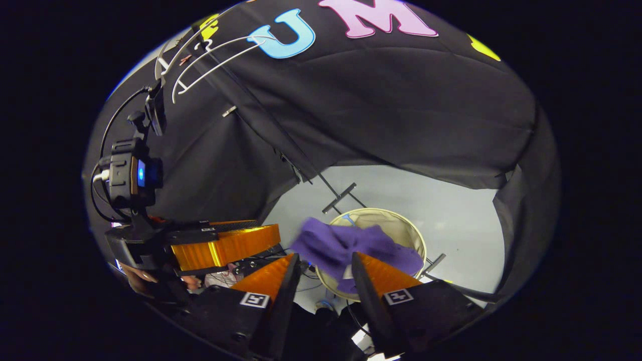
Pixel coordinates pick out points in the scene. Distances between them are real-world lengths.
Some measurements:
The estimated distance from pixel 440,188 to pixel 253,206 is 46.6 in.
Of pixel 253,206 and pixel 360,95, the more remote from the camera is pixel 253,206.
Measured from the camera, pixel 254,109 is 31.4 in away.
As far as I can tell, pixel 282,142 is 39.1 in from the camera.
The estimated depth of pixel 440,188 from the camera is 24.2 in.
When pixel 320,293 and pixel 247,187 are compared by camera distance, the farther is pixel 247,187.
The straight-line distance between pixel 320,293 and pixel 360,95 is 39.9 in.
